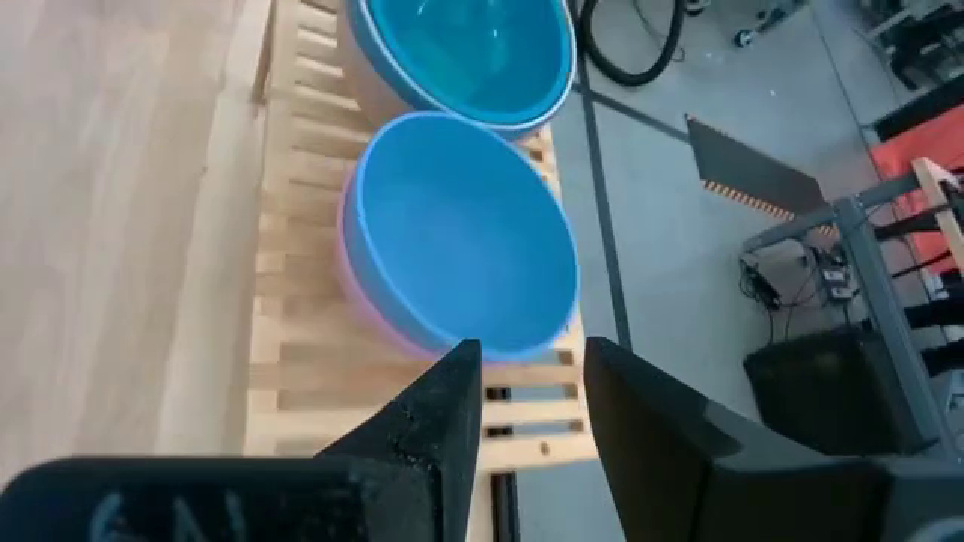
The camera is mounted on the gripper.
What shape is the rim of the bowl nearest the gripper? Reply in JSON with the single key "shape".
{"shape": "round"}
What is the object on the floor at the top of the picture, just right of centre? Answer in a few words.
A curved black hose or cable
For alignment with the blue bowl at (458, 247), would you move the gripper left or right? Answer in a sentence.
With the gripper as reference, the blue bowl at (458, 247) sits to the left.
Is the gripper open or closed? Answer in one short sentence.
The gripper is open.
Determine the axial distance between the fingertips and the blue bowl at (458, 247). Report lengths in millimeters. Answer in a sentence.
Along the tool axis, the blue bowl at (458, 247) sits beyond the tool tip by 205 mm.
